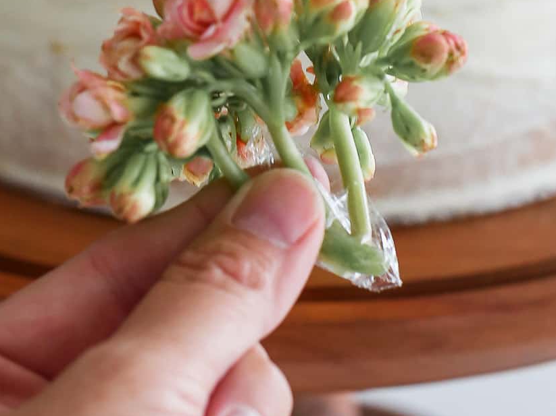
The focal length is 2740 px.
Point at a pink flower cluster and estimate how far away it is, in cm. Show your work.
Location: (255, 75)
Opposite edges: (69, 123), (452, 33)
Apparent size = sqrt((452 - 69)**2 + (123 - 33)**2) = 393 px
True size ~ 5.6 cm
Depth = focal length * true size / apparent size = 2740 * 5.6 / 393 = 39.0 cm
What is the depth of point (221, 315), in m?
0.392
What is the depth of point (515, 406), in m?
0.695
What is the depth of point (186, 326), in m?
0.390
